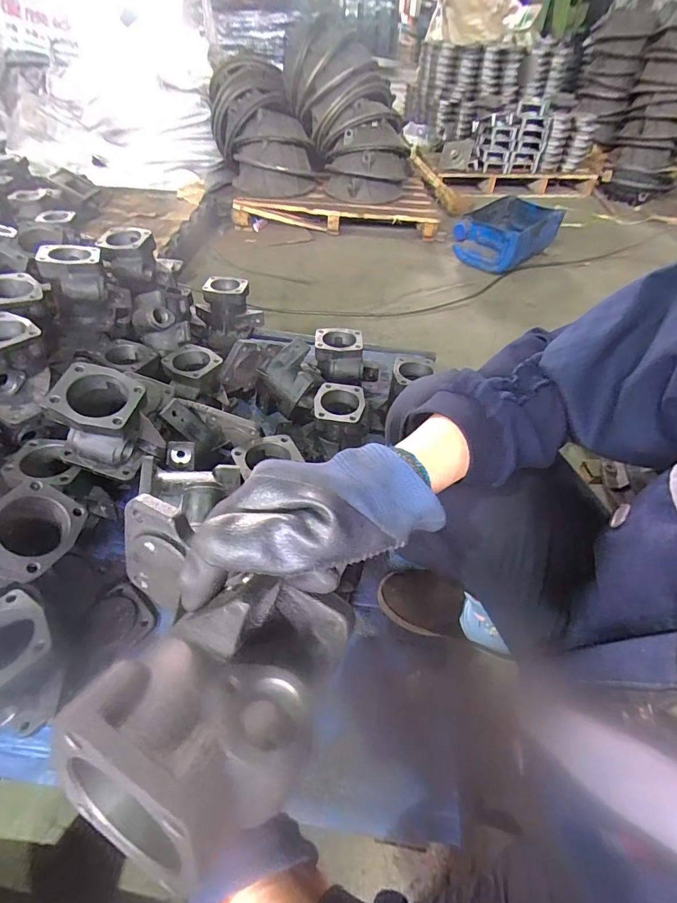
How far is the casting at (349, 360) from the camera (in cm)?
90.8
